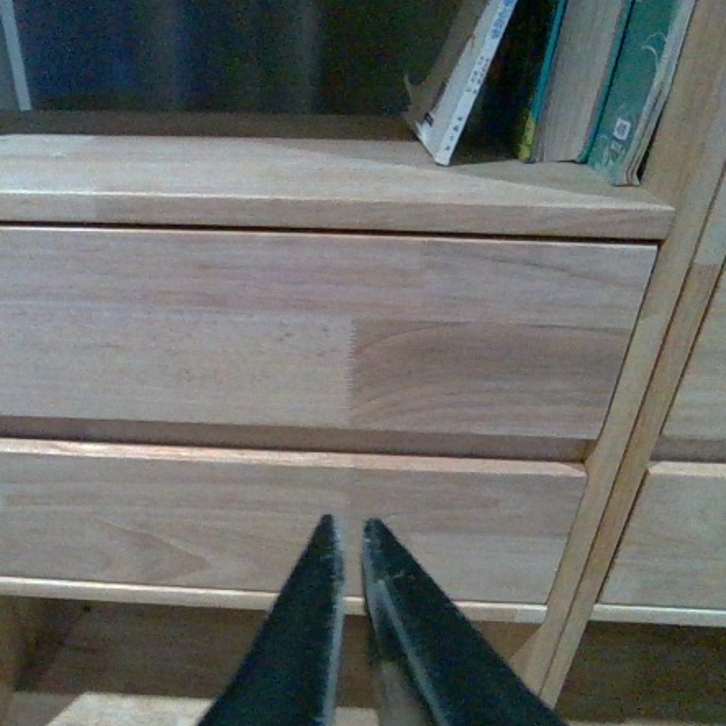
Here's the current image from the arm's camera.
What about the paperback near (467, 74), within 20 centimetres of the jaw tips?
nope
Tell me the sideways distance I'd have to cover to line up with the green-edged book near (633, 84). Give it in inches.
To line the gripper up with the green-edged book near (633, 84), it needs to move 7.7 inches to the right.
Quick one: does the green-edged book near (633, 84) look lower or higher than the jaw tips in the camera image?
The green-edged book near (633, 84) is higher in the camera image.
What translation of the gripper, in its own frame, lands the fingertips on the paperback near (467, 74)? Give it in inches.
Using the gripper's own axes, the move from the fingertips to the paperback near (467, 74) is 4.1 inches to the right, 1.7 inches up and 15.0 inches forward.
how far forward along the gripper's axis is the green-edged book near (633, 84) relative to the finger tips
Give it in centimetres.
Looking down the gripper's axis, the fingertips are behind the green-edged book near (633, 84) by 34.6 centimetres.
